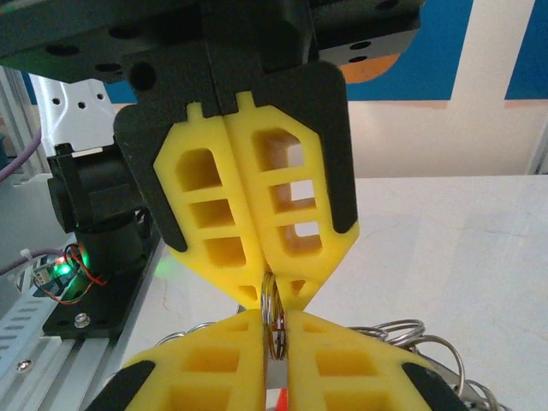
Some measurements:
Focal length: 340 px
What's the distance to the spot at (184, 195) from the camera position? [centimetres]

8.1 cm from the camera.

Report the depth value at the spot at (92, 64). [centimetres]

Looks like 8.3 cm.

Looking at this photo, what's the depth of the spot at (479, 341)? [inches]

The camera is 11.7 in from the spot at (479, 341).

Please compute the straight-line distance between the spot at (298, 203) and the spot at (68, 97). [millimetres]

About 278 mm.

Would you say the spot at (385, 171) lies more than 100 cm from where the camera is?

no

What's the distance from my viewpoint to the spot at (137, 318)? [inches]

That's 12.6 in.

